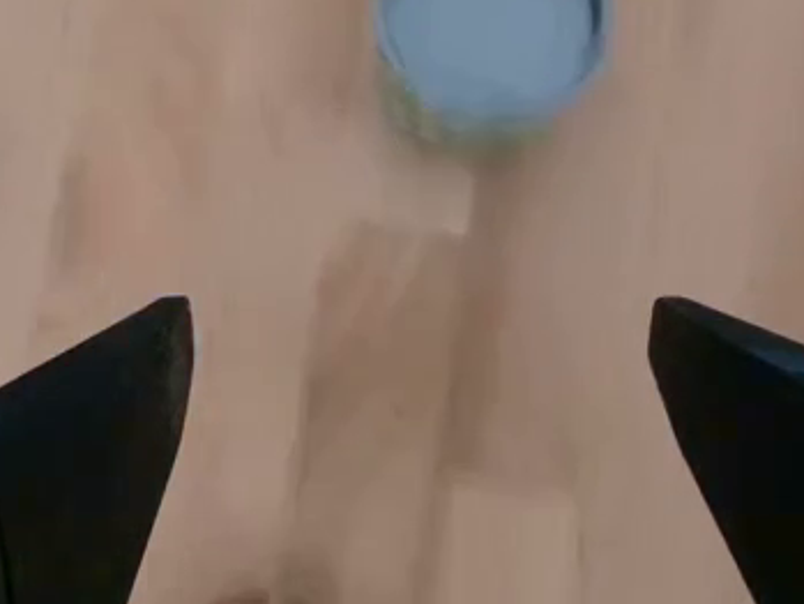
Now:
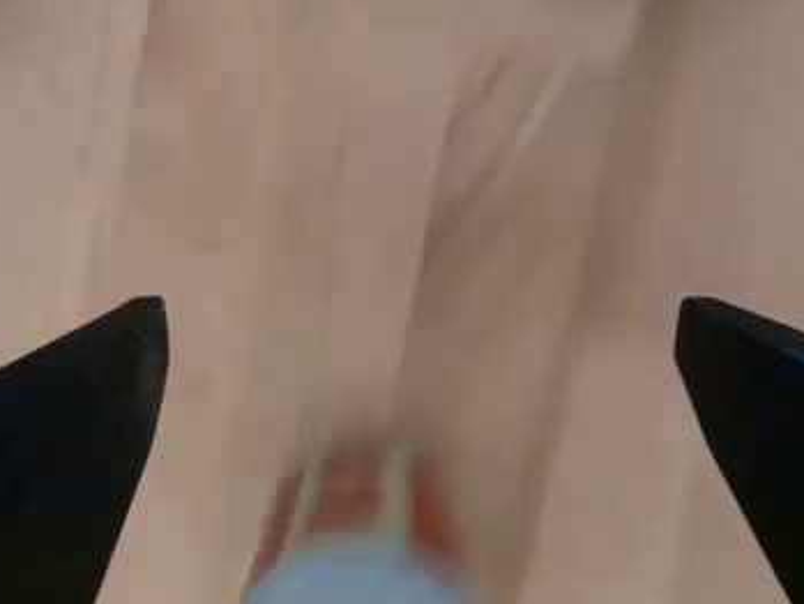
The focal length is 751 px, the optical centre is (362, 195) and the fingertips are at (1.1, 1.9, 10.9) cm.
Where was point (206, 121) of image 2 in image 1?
[108, 299]
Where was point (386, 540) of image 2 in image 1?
out of view
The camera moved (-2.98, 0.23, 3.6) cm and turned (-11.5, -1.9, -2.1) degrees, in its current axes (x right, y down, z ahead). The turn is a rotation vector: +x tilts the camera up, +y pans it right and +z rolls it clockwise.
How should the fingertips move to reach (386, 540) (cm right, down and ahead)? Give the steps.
Match in image 1: out of view, so can't triangulate
Depth by eye ≈ 17.8 cm
Right of the camera = (x - centre x) × depth / focal length = (386 - 362) × 17.8 / 751 = 0.6 cm
Down from the camera = (y - centre y) × depth / focal length = (540 - 195) × 17.8 / 751 = 8.2 cm
From the fingertips = (right, down, depth) - fingertips = (0.6, 8.2, 17.8) - (1.1, 1.9, 10.9) = (-0.5, 6.3, 6.9) cm
Between the fingers? no
